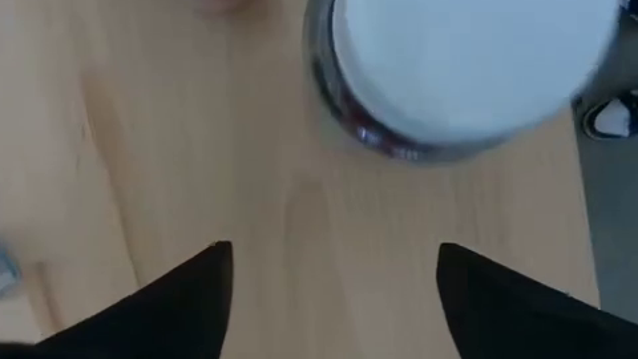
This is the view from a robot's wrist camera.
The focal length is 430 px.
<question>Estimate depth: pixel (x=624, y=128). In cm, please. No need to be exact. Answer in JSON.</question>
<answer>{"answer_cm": 106}</answer>
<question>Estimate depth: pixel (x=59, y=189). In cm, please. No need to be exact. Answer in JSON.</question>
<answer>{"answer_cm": 34}</answer>
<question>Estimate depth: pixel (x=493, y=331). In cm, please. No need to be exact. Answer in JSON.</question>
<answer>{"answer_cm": 8}</answer>
